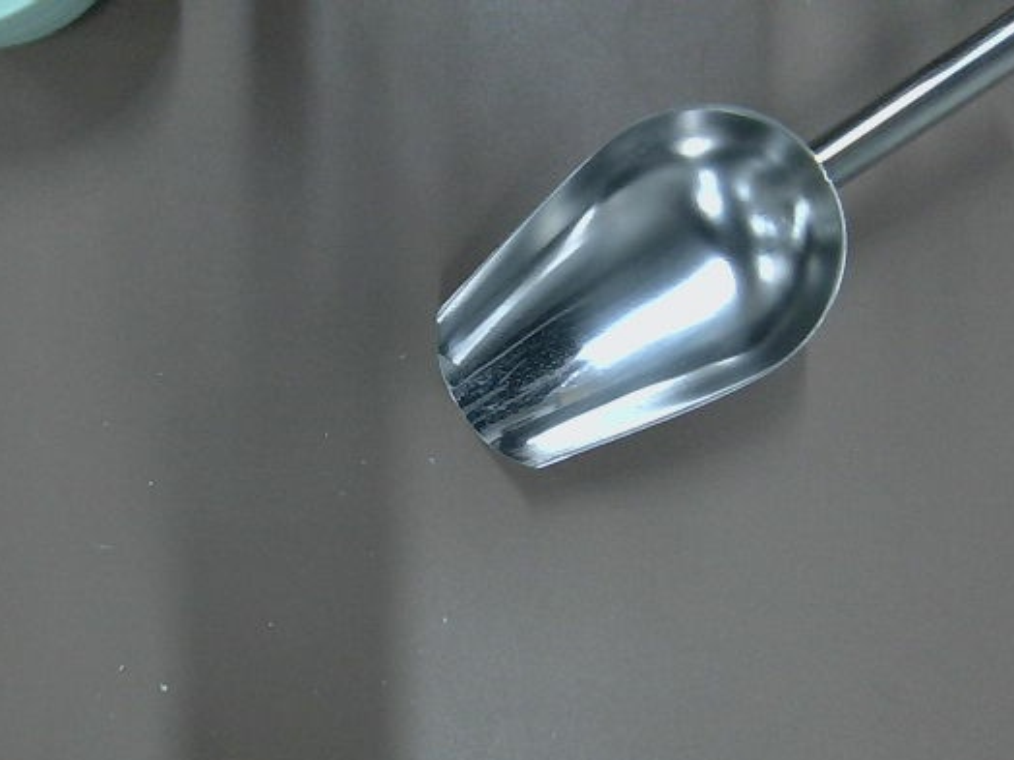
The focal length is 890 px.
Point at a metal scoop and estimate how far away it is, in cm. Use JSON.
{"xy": [651, 281], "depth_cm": 31.7}
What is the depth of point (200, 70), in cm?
35.6
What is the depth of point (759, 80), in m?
0.34
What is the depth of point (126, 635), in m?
0.36
